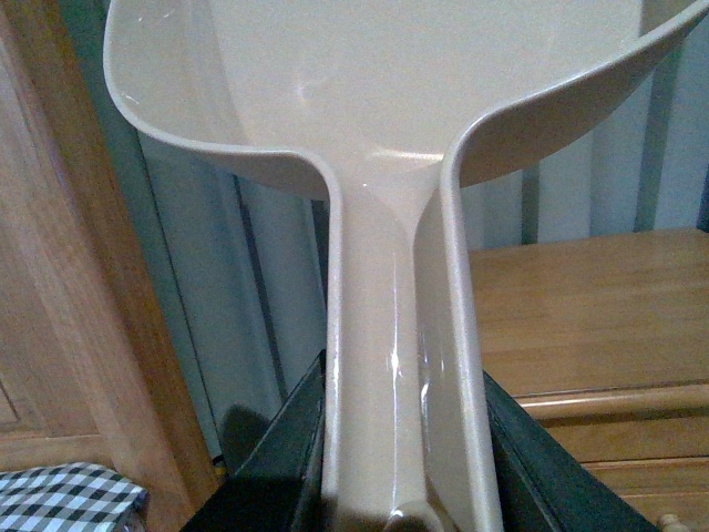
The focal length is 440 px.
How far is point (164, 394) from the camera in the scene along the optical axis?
1.287 feet

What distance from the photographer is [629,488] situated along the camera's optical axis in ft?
1.532

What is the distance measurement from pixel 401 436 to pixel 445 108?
0.133 m

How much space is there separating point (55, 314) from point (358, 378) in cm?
35.6

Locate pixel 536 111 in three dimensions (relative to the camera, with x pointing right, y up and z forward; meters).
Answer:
(0.039, 0.034, 0.093)

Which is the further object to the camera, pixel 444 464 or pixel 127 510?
pixel 127 510

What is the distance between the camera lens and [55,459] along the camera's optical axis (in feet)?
1.349

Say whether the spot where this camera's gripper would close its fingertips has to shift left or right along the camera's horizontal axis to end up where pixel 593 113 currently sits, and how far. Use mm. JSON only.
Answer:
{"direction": "right", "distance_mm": 47}

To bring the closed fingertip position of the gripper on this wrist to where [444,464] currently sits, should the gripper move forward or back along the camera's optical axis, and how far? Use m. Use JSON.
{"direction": "back", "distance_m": 0.026}

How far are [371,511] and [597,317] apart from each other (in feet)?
1.828

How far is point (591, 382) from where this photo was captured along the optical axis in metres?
0.440

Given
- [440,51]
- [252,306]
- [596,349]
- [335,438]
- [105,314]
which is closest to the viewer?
[335,438]

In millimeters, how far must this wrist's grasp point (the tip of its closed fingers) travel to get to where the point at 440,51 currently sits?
136

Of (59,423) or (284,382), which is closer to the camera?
(59,423)

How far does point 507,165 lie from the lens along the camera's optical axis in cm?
11.4

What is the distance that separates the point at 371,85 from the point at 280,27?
57mm

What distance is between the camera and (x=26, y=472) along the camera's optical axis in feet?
1.329

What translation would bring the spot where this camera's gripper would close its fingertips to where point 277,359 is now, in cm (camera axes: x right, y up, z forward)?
(-16.1, -15.3, 77.9)

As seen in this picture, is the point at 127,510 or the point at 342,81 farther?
the point at 127,510

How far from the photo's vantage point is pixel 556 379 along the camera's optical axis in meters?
0.452

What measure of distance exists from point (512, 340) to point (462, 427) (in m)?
0.490

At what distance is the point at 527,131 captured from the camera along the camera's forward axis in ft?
0.326

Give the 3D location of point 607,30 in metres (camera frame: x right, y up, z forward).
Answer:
(0.092, 0.088, 0.159)

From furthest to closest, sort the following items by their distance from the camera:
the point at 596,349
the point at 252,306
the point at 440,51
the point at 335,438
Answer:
the point at 252,306
the point at 596,349
the point at 440,51
the point at 335,438

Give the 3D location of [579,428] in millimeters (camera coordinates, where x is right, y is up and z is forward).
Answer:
(224, -155, 435)

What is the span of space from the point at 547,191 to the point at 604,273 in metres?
0.176

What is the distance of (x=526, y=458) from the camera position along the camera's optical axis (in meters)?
0.070
